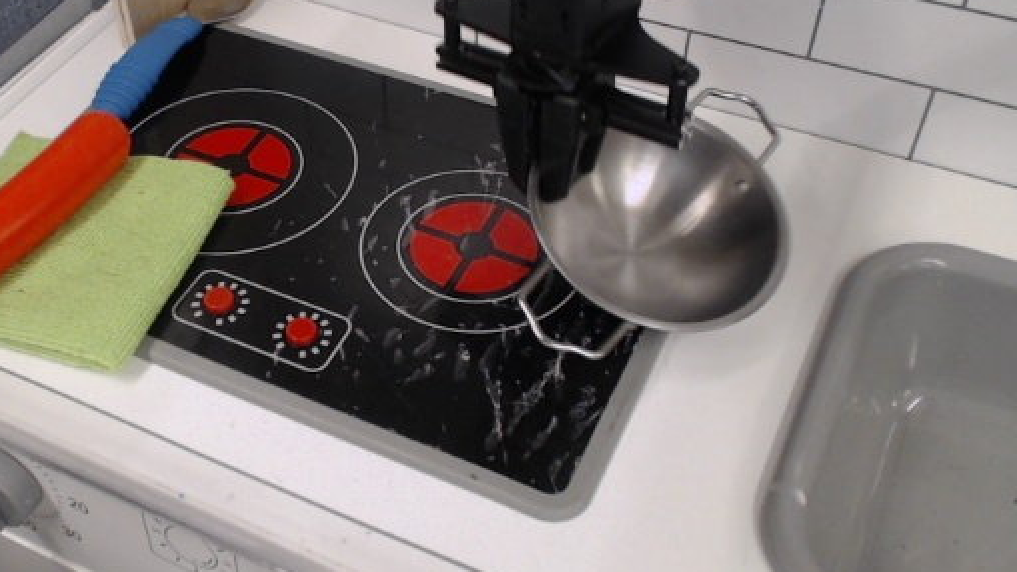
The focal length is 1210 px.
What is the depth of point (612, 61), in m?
0.413
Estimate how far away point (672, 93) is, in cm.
41.0
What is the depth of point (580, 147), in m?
0.434
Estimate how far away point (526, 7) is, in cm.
41.4
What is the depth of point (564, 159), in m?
0.442
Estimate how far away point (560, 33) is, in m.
0.412
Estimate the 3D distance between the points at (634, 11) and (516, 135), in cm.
6.1
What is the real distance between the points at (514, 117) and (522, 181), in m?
0.030
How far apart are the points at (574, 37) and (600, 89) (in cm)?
2.5
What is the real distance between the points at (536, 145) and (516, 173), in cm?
1.3
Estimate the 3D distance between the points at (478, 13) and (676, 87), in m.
0.079
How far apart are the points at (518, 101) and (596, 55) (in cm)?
3.5
